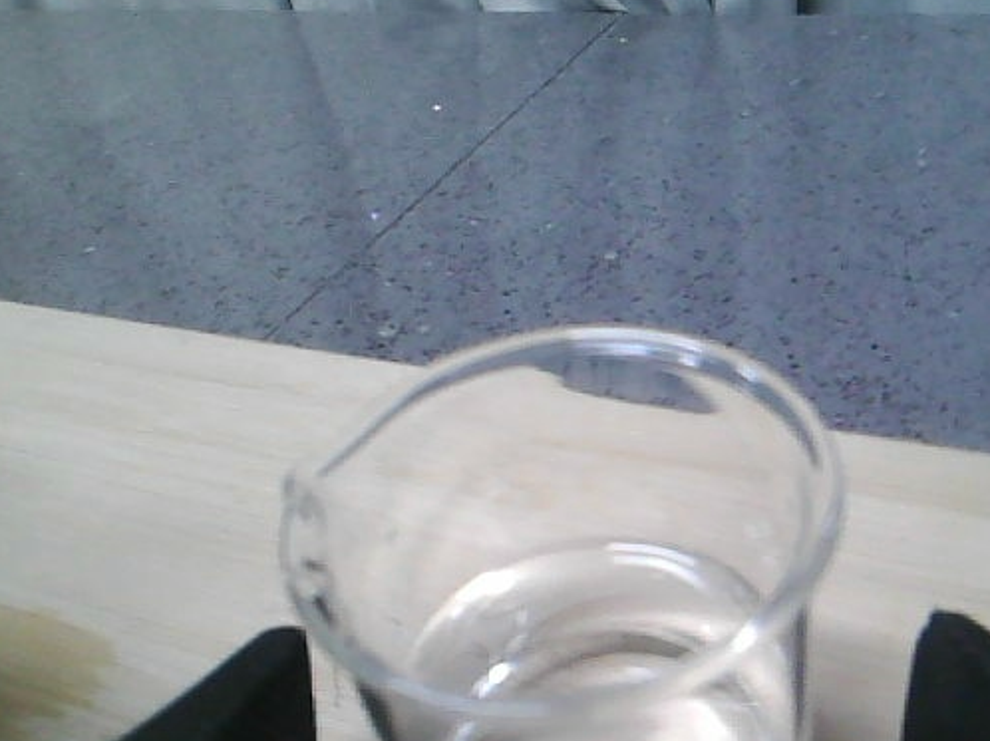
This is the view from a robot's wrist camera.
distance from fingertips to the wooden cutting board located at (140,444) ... 134 mm
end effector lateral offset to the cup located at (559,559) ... left 9 mm
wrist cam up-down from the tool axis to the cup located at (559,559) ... up 9 mm
